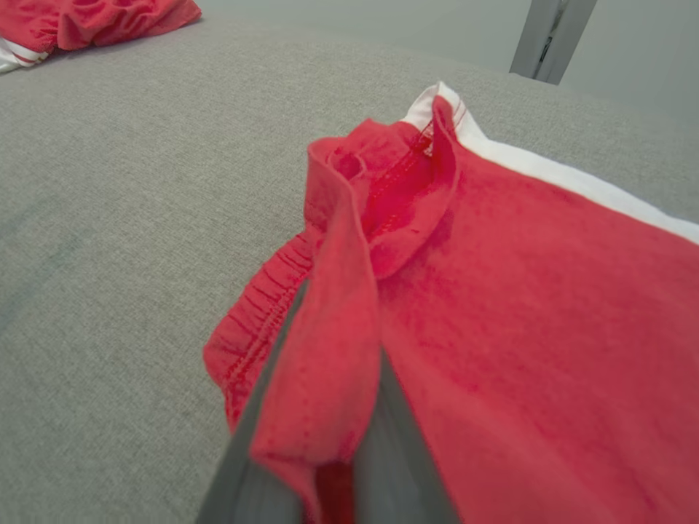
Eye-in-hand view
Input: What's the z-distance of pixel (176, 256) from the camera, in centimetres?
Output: roughly 18.0 centimetres
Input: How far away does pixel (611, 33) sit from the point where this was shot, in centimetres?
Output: roughly 48.3 centimetres
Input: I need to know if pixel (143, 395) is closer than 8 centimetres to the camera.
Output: no
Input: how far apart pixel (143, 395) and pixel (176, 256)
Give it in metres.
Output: roughly 0.070 metres
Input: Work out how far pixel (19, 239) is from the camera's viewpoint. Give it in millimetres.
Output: roughly 192 millimetres
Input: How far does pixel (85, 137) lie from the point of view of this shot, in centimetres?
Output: roughly 24.3 centimetres
